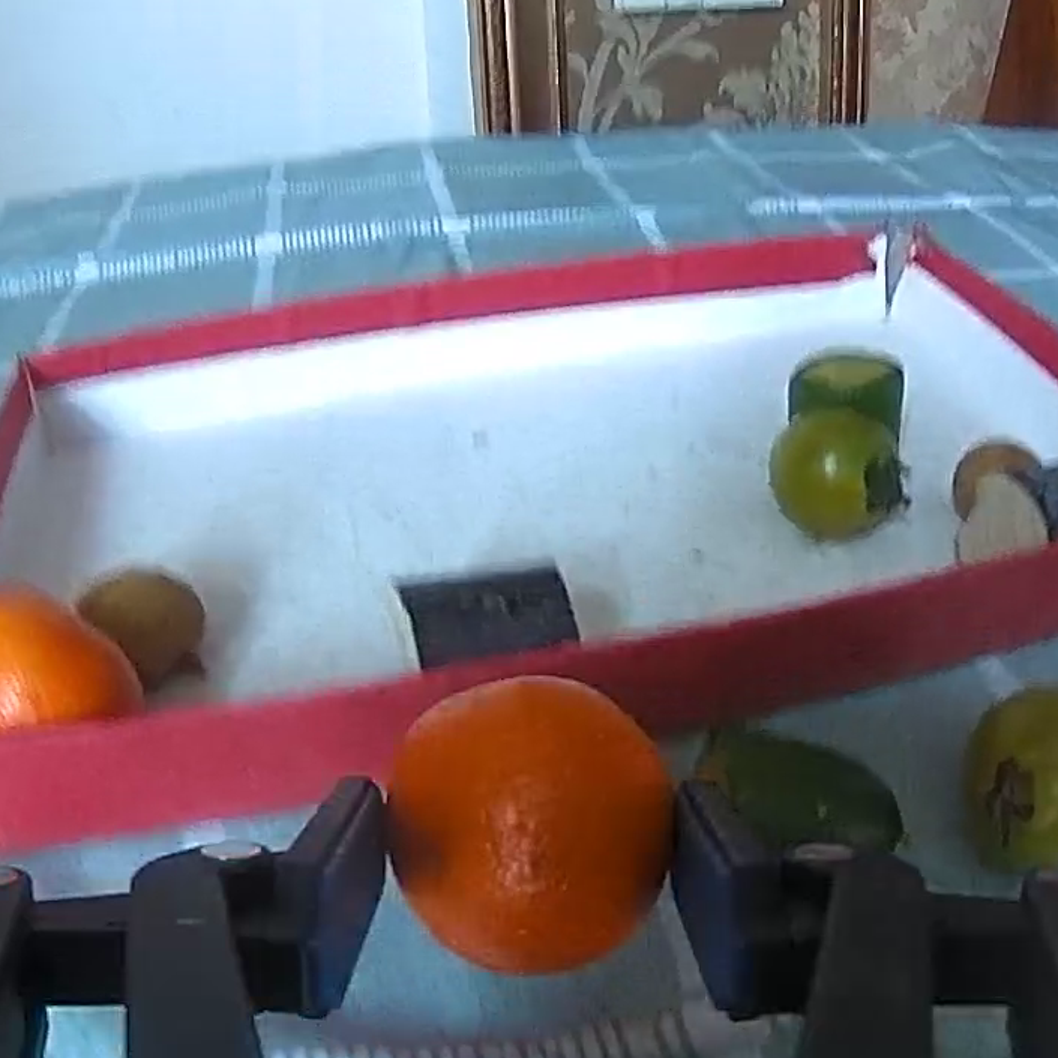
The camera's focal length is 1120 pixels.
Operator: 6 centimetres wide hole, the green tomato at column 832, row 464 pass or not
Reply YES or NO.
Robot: YES
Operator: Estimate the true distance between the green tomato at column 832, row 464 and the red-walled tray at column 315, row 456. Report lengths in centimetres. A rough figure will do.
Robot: 15 centimetres
